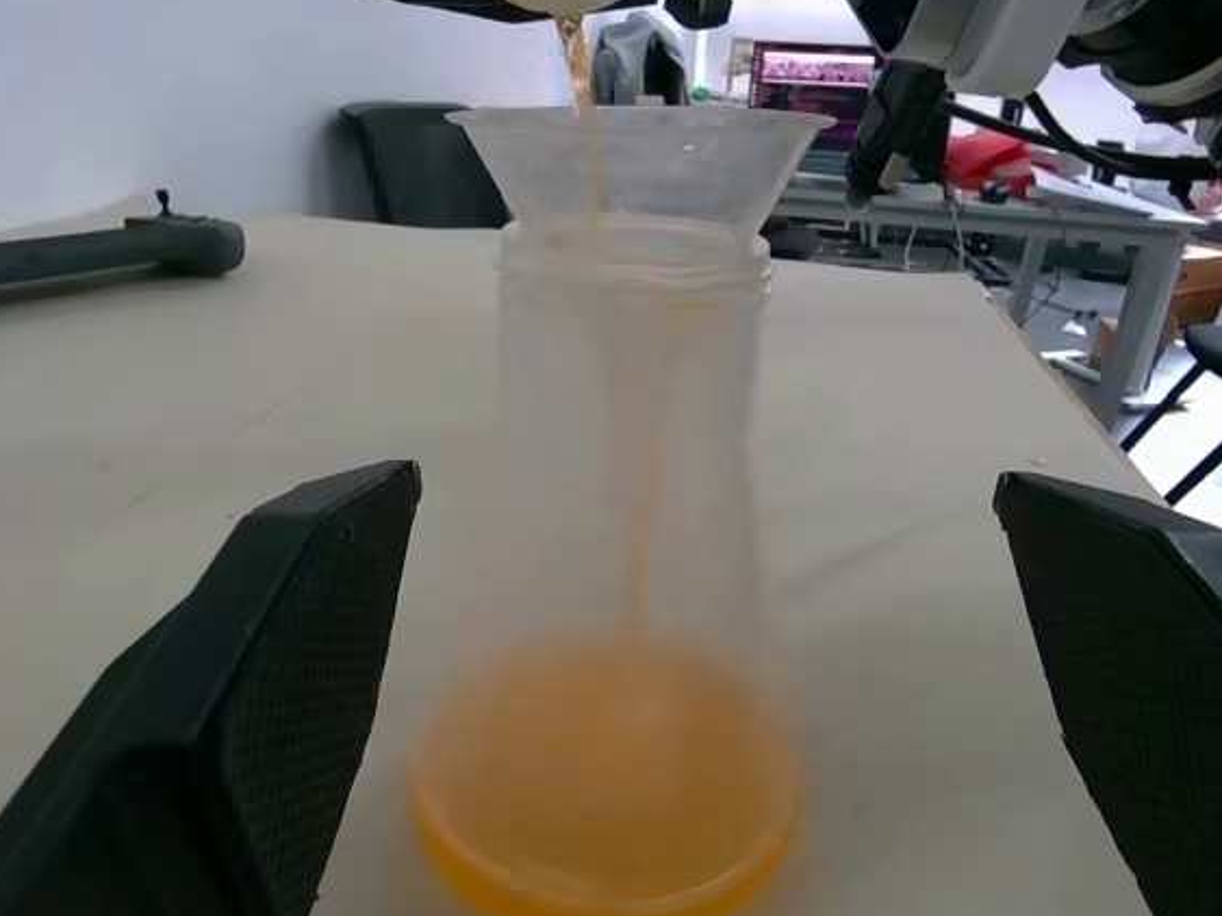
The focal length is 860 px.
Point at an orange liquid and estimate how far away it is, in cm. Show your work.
Pixel: (656, 752)
Endpoints: (411, 794), (795, 794)
Size in the image = 795 - 411 = 384 px
Physical size ≈ 8.8 cm
Distance from the camera = focal length × physical size / size in the image = 860 × 8.8 / 384 = 19.7 cm
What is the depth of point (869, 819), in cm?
19.5
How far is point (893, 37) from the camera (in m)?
0.166
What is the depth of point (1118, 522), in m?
0.077
